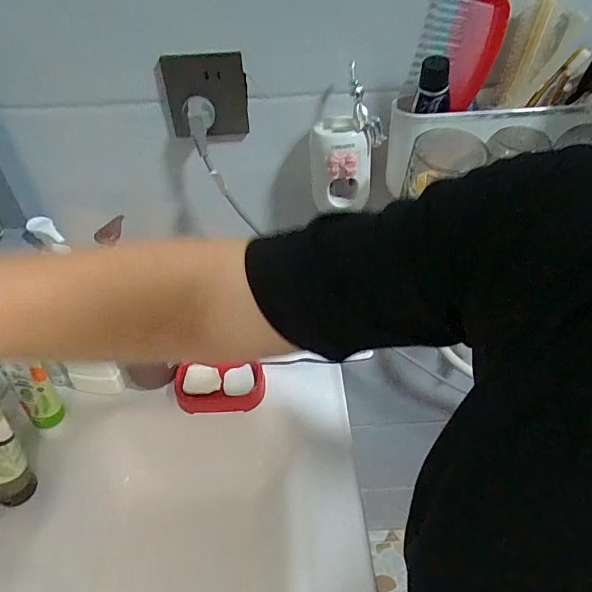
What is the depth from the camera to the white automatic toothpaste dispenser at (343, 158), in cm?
51.6
